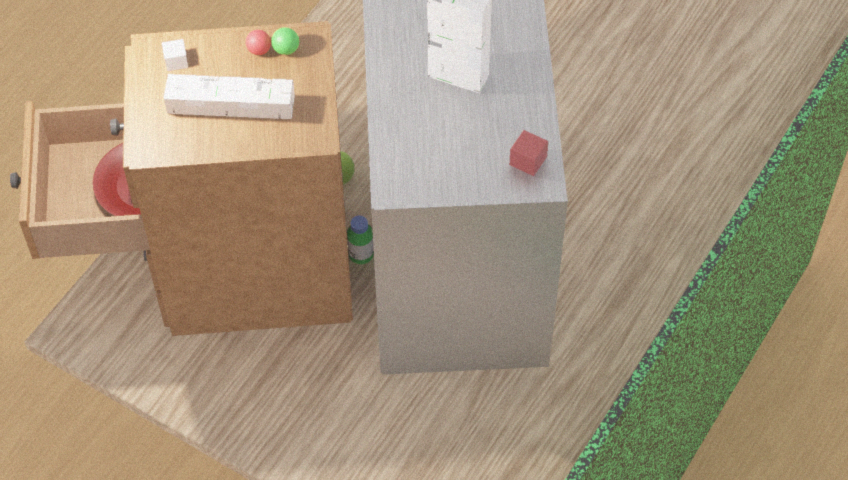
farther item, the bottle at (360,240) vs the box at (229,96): bottle
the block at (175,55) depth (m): 2.7
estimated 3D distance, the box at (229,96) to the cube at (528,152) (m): 0.5
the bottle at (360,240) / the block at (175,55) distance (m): 0.5
